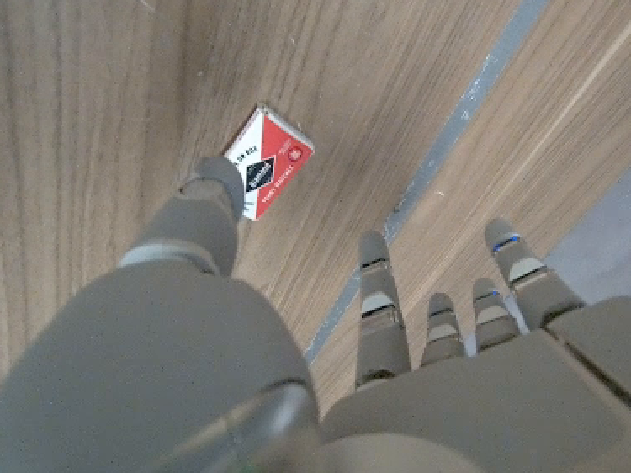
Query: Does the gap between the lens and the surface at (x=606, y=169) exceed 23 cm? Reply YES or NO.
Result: YES
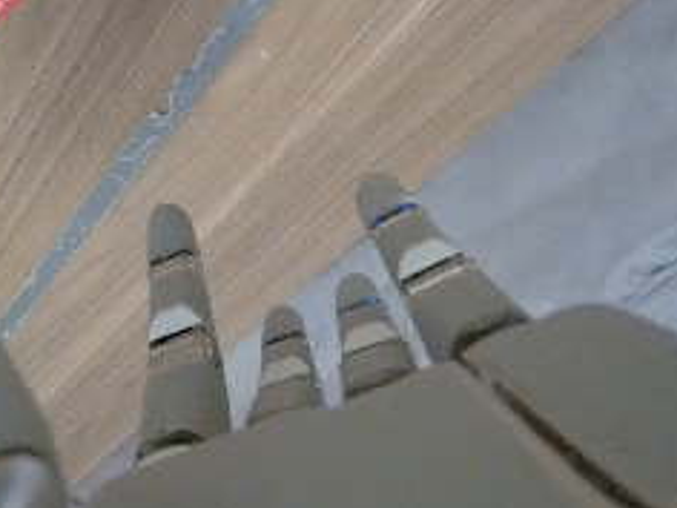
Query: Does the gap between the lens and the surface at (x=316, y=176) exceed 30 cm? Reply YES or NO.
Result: YES
